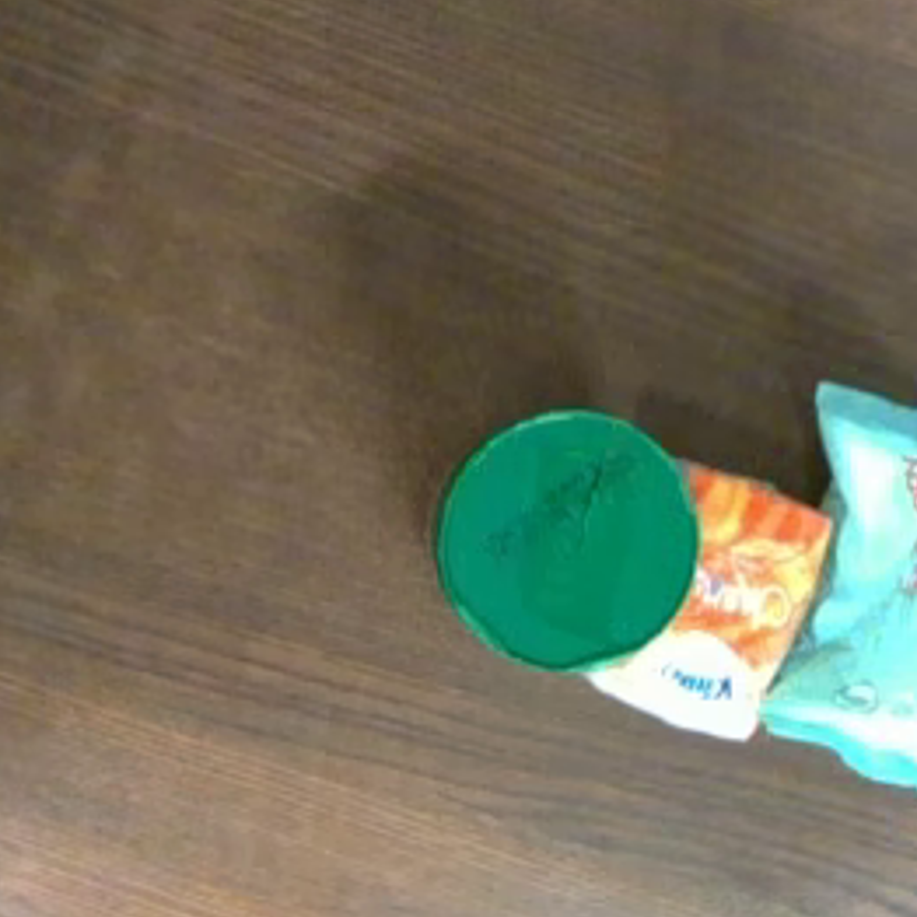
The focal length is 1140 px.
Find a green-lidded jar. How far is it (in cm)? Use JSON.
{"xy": [565, 516], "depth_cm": 28.6}
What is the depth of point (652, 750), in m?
0.37
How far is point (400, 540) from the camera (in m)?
0.37
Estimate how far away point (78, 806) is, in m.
0.36
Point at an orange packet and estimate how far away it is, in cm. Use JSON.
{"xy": [698, 677], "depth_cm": 34.0}
